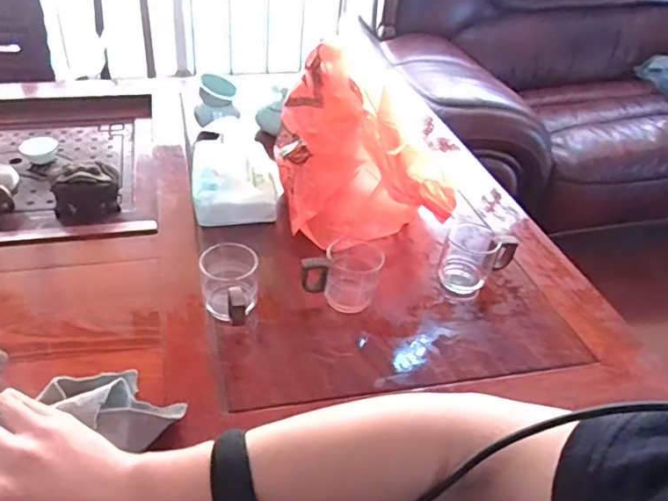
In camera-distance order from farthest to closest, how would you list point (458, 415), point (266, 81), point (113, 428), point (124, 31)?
point (124, 31) > point (266, 81) > point (113, 428) > point (458, 415)

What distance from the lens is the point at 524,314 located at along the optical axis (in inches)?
25.09

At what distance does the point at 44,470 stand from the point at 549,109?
1834mm

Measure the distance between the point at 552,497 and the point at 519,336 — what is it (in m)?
0.328

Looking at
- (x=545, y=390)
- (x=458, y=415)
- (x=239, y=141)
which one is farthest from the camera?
(x=239, y=141)

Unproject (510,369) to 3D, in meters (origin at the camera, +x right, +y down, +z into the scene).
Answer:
(0.173, 0.119, 0.565)

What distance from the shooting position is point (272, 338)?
562mm

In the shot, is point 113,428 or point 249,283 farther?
point 249,283

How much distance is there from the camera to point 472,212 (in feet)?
2.601

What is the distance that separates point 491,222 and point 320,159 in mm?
265

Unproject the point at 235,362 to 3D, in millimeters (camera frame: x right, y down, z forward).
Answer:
(-97, 109, 528)

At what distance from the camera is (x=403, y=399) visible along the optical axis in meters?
0.373

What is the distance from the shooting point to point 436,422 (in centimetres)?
34.0

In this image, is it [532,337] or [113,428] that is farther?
[532,337]

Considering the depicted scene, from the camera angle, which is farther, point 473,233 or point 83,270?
point 473,233

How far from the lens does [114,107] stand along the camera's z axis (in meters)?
0.962

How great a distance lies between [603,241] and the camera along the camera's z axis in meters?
1.893

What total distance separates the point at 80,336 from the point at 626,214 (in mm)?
1716

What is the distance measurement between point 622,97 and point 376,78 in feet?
2.653

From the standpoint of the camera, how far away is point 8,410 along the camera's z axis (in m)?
0.360

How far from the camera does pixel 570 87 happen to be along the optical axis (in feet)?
6.399

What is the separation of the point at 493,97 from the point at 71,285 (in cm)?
130.4

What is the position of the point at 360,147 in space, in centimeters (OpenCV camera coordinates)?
(3.1, -12.5, 67.8)
